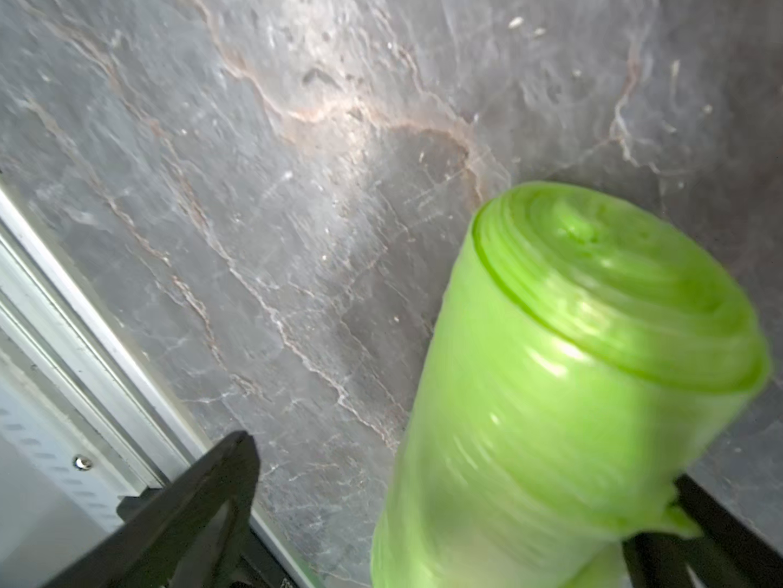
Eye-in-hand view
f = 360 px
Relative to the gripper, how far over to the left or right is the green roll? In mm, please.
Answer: right 19
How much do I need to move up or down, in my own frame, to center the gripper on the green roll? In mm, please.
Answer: up 48
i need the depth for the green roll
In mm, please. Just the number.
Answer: 64
